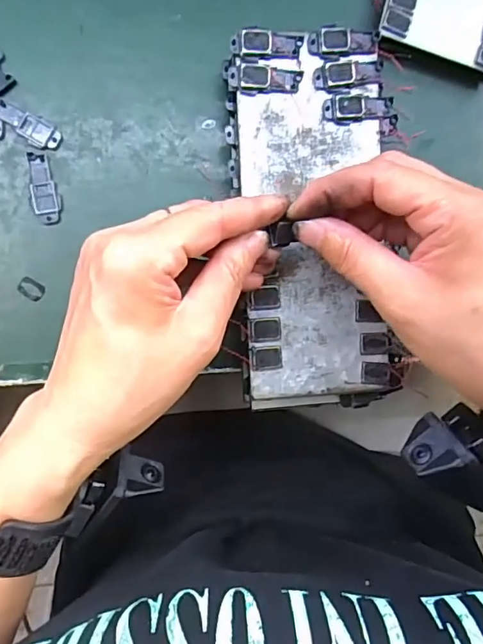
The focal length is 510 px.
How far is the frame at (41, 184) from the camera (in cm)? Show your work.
Endpoints: (41, 153), (47, 225)
Actual size ≈ 4.1 cm
Apparent size = √((47 − 41)² + (225 − 153)²) = 72 px
Depth = focal length × actual size / apparent size = 510 × 4.1 / 72 = 29.0 cm
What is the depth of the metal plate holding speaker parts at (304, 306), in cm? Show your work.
Endpoints: (306, 31), (321, 403)
Actual size ≈ 21.6 cm
Apparent size = √((321 − 306)² + (403 − 31)²) = 372 px
Depth = focal length × actual size / apparent size = 510 × 21.6 / 372 = 29.6 cm
